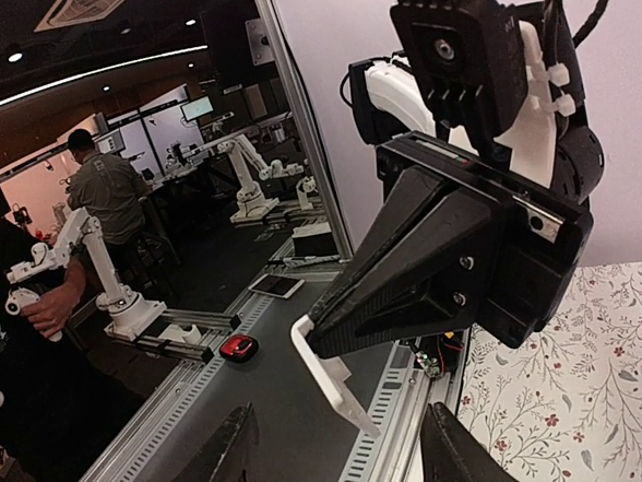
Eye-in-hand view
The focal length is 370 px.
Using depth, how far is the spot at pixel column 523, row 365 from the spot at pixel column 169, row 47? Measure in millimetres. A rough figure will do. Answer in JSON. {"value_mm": 5298}
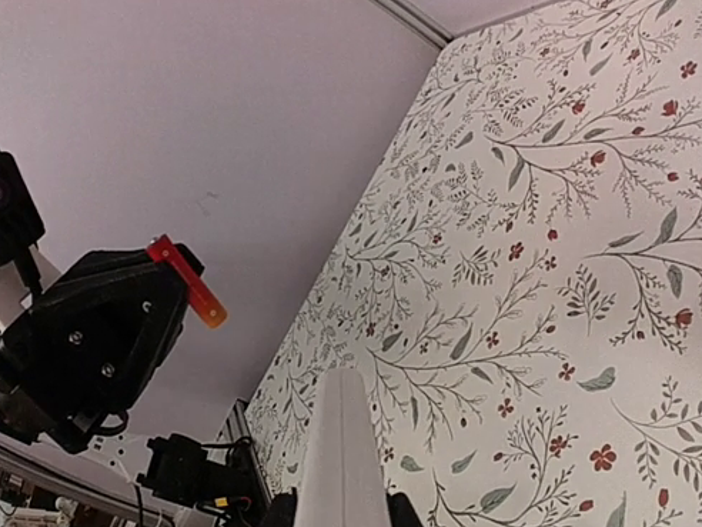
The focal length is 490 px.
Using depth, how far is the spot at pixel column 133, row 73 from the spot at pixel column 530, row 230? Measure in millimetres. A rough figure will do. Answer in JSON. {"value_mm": 605}
